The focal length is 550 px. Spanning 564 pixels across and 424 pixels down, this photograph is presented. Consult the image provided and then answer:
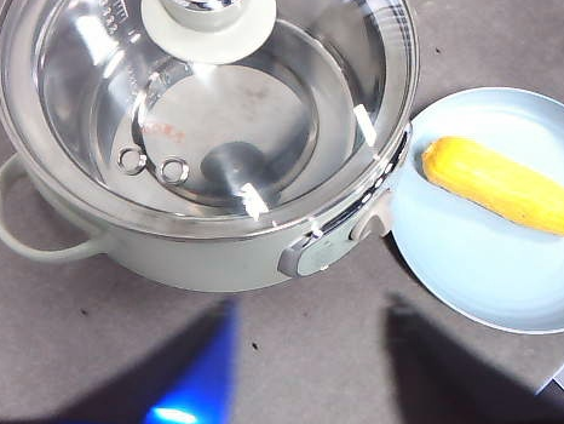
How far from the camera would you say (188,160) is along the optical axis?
39.4 cm

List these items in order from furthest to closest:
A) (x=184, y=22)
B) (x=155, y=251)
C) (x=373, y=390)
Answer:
1. (x=373, y=390)
2. (x=155, y=251)
3. (x=184, y=22)

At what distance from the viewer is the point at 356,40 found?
38.1 centimetres

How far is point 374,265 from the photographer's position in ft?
1.385

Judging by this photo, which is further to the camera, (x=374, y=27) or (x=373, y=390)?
(x=373, y=390)

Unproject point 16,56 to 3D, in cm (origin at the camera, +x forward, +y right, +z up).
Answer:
(32.1, -15.1, 8.9)

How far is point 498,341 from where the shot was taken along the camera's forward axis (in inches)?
15.96

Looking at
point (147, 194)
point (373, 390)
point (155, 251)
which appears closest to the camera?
point (155, 251)

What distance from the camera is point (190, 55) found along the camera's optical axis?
289 millimetres

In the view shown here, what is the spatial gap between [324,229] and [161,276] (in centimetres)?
10.7

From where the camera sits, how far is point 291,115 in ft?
1.321

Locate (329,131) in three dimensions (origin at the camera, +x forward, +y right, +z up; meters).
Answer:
(0.392, 0.034, 0.058)

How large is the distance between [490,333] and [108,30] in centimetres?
34.8

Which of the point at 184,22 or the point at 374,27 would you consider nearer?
the point at 184,22

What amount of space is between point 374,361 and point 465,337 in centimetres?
7.2

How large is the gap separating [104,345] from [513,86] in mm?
396

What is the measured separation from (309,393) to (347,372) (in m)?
0.031

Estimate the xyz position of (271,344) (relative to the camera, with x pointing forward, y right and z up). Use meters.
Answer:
(0.404, -0.007, -0.097)

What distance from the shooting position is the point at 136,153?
0.394 metres

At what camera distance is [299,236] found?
11.89 inches

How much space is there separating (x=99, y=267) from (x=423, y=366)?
0.360 m

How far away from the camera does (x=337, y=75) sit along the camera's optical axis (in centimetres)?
41.1

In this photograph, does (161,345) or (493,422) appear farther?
(161,345)
